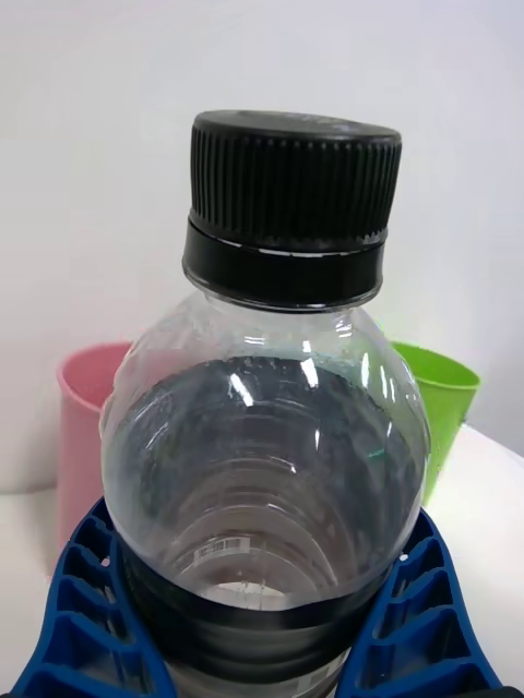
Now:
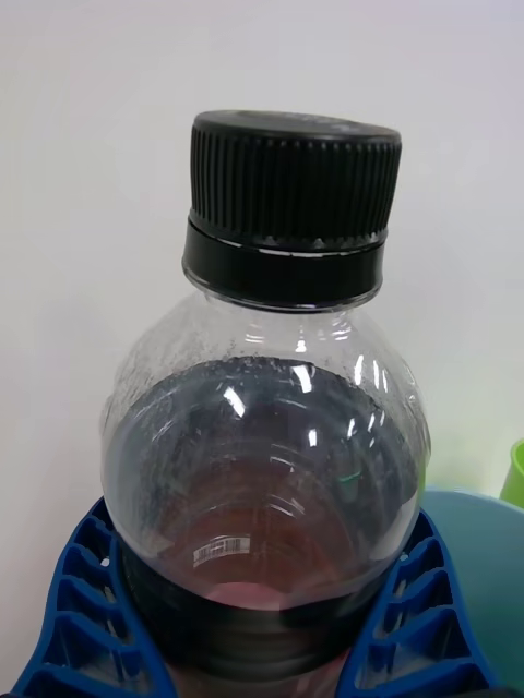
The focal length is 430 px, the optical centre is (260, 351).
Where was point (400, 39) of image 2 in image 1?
[292, 62]
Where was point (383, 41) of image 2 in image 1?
[282, 62]
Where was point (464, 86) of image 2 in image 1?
[335, 94]
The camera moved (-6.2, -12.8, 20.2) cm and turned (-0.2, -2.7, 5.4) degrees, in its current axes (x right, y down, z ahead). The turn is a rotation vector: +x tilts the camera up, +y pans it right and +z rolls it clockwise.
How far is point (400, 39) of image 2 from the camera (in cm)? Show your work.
Same point in image 1: (292, 62)
Lens distortion: small
With the camera's turn undone = (292, 62) rotated by (0.2, 2.7, -5.4) degrees = (285, 56)
Parallax in x = 285 - 400 = -115 px
Pixels from centre = 285 - 260 = 25 px
Depth = (focal length · move right - pixels from centre · move ahead) / parallax = (430 · (-6.2) - 25 · 20.2) / (-115) = (-2666 - 505) / (-115) = -3171 / (-115) = 27.6 cm
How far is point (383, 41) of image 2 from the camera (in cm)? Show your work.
Same point in image 1: (282, 62)
Lens distortion: small
With the camera's turn undone = (282, 62) rotated by (0.2, 2.7, -5.4) degrees = (275, 57)
Parallax in x = 275 - 383 = -108 px
Pixels from centre = 275 - 260 = 15 px
Depth = (focal length · move right - pixels from centre · move ahead) / parallax = (430 · (-6.2) - 15 · 20.2) / (-108) = (-2666 - 303) / (-108) = -2969 / (-108) = 27.5 cm
